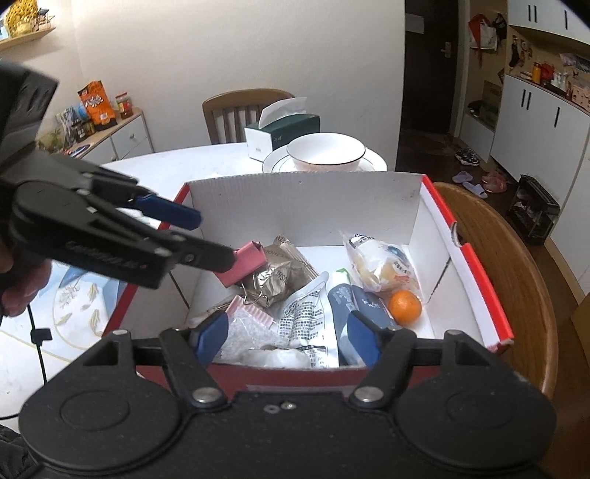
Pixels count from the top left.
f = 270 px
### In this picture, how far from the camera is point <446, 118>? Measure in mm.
2384mm

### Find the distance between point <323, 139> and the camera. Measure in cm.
41.5cm

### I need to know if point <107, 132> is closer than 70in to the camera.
Yes

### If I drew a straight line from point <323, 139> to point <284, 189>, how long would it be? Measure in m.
0.169m

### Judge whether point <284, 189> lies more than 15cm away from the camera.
Yes

